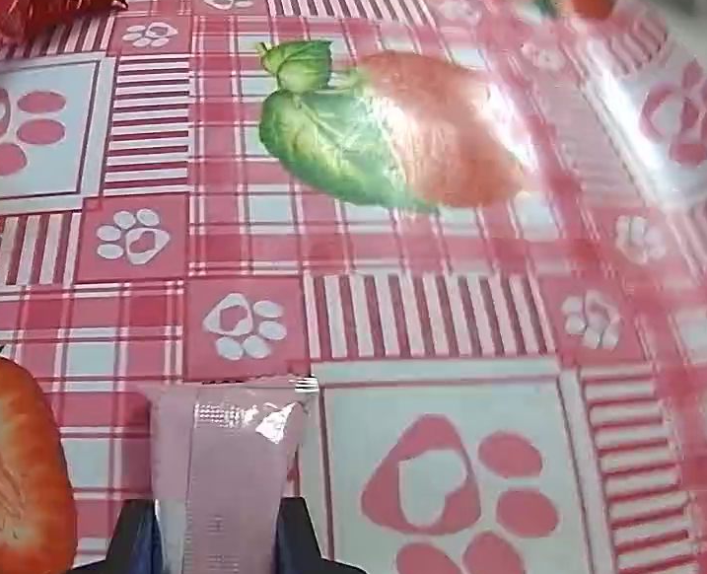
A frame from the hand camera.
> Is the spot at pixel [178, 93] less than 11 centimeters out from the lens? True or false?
False.
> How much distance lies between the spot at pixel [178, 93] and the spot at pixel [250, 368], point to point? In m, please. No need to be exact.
0.10
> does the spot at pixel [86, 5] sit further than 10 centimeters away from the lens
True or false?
True.
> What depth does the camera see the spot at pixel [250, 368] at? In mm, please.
142
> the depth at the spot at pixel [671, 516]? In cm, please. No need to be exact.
14
